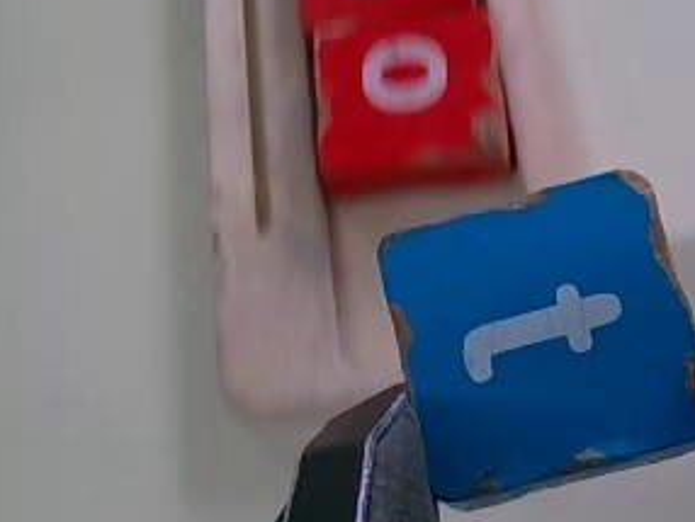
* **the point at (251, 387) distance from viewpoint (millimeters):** 146
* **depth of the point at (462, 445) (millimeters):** 99
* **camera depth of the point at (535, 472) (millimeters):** 97
